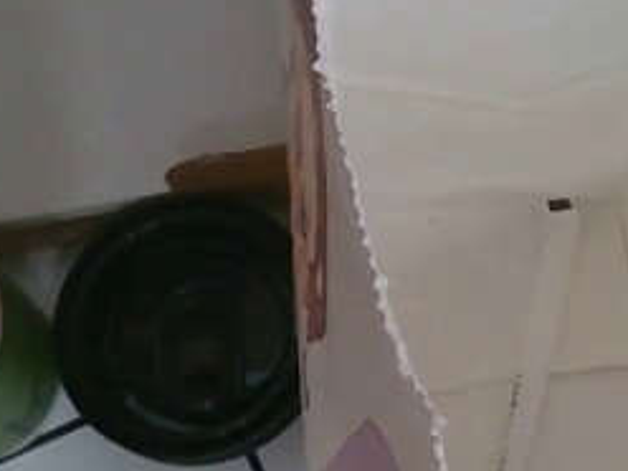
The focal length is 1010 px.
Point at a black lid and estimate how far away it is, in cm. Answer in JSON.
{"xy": [178, 330], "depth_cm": 34.5}
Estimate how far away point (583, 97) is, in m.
0.30
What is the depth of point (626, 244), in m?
0.35
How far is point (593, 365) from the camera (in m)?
0.35
